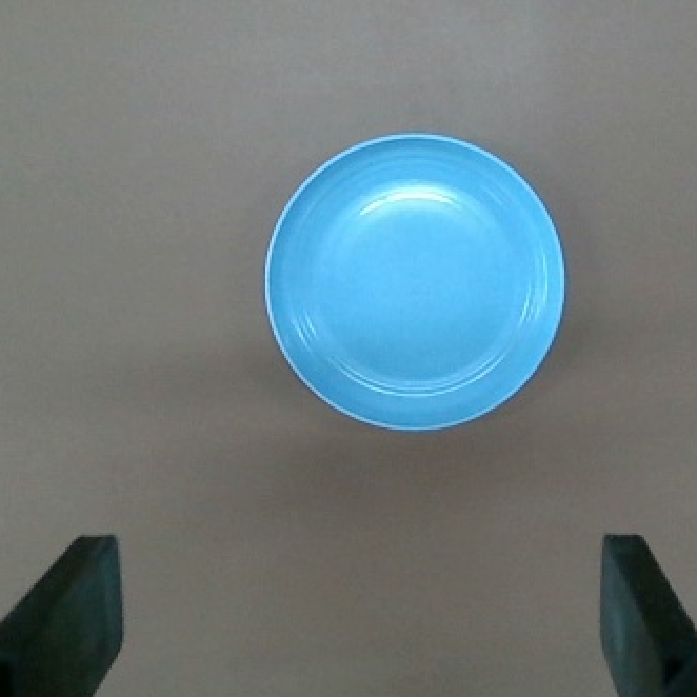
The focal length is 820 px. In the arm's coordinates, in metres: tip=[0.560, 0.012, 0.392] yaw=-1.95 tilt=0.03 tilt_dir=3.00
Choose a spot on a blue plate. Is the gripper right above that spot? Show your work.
Blue plate: at (415, 255)
Going straight down, the gripper lands at: (396, 268)
Offset right in the picture ≈ 0.014 m
Offset up in the picture ≈ 0.008 m
Picture right, in the arm's axes = (cos(yaw), sin(yaw)) = (cos(-1.95), sin(-1.95)) = (-0.370, -0.929)
Picture up, in the arm's axes = (-sin(yaw), cos(yaw)) = (0.929, -0.370)
Move = offset right * picture right + offset up * picture up = 0.014 * (-0.370, -0.929) + 0.008 * (0.929, -0.370) = (0.002, -0.016) m
New position = tip + move = (0.560, 0.012) + (0.002, -0.016) = (0.562, -0.004) m
Distance to move = sqrt(0.002^2 + (-0.016)^2) = 0.016 m
Lined up (within 0.02 m)? 0.016 < 0.02, so yes
